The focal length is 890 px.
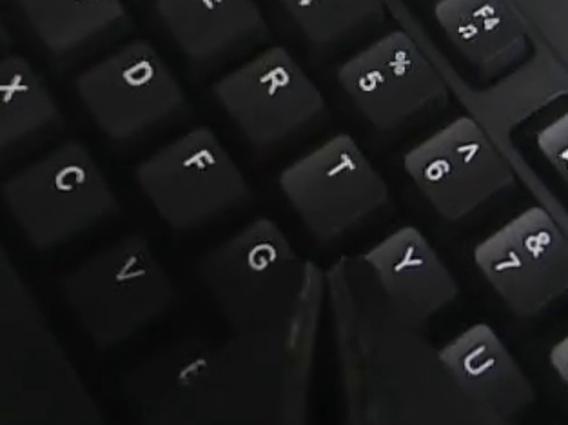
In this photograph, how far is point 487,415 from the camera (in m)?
0.078

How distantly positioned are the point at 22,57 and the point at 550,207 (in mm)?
94

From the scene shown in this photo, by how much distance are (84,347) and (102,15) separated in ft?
0.183

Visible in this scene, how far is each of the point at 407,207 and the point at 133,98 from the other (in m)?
0.050

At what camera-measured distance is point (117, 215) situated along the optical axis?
0.148 m

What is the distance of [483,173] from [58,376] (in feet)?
0.246

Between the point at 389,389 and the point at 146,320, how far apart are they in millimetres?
69

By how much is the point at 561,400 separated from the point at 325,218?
0.046m

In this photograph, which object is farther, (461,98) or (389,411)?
(461,98)

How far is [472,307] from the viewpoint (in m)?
0.146

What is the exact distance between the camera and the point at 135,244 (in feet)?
0.481

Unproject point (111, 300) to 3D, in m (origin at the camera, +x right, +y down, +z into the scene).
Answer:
(-0.027, 0.014, 0.145)

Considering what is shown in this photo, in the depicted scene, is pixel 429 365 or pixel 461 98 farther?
pixel 461 98

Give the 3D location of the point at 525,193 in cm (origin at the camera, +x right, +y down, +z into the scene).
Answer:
(4.0, -0.3, 14.9)

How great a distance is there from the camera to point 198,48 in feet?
0.499

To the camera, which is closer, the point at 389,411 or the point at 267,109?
the point at 389,411

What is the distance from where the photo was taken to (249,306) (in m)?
0.144

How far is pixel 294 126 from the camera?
150 mm

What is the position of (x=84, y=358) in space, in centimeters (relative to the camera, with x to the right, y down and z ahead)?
(-3.1, 2.3, 14.5)

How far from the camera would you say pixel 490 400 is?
141mm

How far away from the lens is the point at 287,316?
0.098 meters
